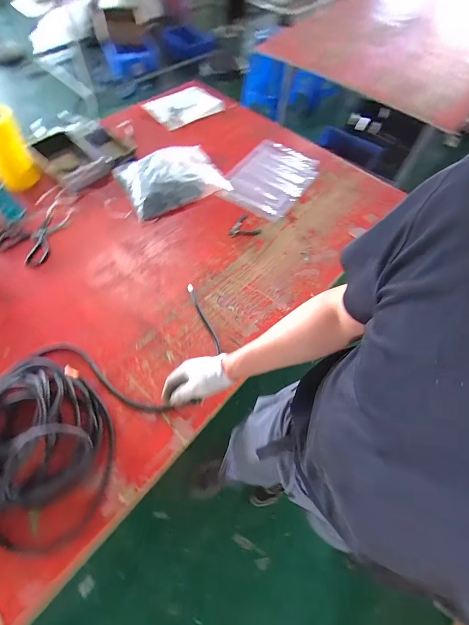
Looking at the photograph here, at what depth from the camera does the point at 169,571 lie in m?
1.172

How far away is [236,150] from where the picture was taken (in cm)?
125.8

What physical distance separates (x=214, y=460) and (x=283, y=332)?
103.1 centimetres

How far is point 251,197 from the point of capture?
113.0 cm

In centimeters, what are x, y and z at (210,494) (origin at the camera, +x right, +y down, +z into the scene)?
(-10.6, 78.9, 129.3)

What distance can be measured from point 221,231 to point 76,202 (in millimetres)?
528

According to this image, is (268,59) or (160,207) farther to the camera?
(268,59)

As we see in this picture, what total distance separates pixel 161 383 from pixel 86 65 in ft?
8.075

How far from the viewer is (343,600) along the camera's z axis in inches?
41.88

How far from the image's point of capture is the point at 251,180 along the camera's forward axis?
1.164 meters

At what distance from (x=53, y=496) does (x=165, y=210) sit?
86.9 cm

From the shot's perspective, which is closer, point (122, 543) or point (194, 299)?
point (194, 299)

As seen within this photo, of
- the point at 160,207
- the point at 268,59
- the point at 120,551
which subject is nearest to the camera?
the point at 160,207

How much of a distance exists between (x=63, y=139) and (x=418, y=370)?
1.330 metres

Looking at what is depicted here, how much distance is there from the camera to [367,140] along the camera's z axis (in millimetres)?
2221

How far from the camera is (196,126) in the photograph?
1187 mm

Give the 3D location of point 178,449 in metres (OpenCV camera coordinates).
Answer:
(-0.133, 0.323, 0.705)

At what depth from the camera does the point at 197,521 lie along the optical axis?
4.146 ft

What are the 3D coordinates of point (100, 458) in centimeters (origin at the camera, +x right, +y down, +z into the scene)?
(-30.1, 32.9, 67.2)

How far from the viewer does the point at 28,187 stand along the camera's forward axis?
104.0cm

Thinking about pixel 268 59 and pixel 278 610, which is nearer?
pixel 278 610

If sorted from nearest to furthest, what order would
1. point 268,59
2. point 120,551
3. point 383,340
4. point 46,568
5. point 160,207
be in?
1. point 383,340
2. point 46,568
3. point 160,207
4. point 120,551
5. point 268,59

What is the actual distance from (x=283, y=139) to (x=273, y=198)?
0.366 meters
